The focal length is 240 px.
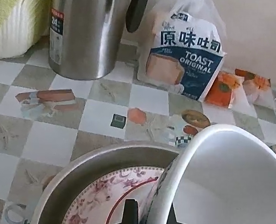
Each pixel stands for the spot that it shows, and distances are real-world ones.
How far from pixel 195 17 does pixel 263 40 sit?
251 mm

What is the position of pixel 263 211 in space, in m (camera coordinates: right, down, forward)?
(0.089, 0.068, 0.140)

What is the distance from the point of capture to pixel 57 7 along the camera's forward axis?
320 mm

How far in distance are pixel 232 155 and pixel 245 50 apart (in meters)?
0.454

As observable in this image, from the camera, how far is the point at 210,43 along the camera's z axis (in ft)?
1.140

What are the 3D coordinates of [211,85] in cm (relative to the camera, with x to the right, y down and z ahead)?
(13.1, -5.0, 41.1)

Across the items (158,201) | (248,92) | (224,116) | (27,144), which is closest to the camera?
(158,201)

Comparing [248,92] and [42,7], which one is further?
[248,92]

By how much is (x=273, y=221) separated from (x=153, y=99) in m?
0.298

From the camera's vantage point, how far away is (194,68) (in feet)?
1.239

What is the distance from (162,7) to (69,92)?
20.4cm

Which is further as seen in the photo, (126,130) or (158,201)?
(126,130)

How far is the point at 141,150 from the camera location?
26.6 cm

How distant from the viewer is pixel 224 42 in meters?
0.351

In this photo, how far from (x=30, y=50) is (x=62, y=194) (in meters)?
0.332

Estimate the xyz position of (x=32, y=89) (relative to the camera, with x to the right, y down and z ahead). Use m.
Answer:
(-0.171, -0.040, 0.360)

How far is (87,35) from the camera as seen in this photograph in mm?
349

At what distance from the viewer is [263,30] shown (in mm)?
467

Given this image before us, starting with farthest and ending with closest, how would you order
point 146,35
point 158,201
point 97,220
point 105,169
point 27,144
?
1. point 146,35
2. point 27,144
3. point 105,169
4. point 97,220
5. point 158,201

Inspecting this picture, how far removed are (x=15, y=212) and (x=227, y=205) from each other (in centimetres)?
22.7

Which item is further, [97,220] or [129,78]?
[129,78]

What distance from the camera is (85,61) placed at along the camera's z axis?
379mm

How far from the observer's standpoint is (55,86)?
0.378m
